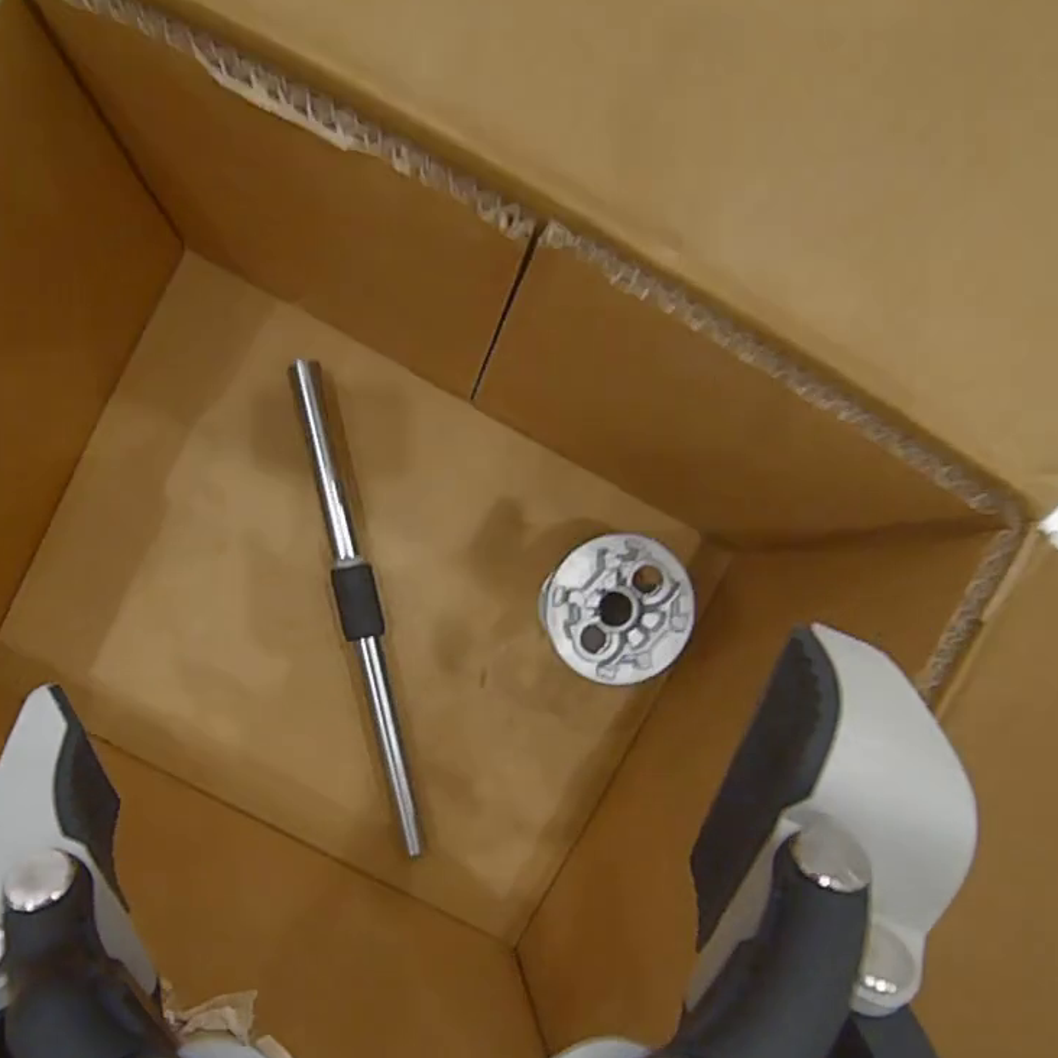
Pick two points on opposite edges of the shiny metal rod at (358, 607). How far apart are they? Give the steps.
True size ~ 22.4 cm
Opposite edges: (301, 360), (417, 856)
Size in the image = sqrt((417 - 301)**2 + (856 - 360)**2) = 509 px
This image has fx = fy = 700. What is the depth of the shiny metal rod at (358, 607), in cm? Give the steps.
Distance from the camera = focal length * true size / size in the image = 700 * 22.4 / 509 = 30.8 cm
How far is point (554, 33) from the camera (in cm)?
13.8
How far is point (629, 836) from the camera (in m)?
0.285
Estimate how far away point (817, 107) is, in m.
0.136
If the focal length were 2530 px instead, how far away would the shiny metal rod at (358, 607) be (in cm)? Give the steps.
Distance from the camera = focal length * true size / size in the image = 2530 * 22.4 / 509 = 111.3 cm
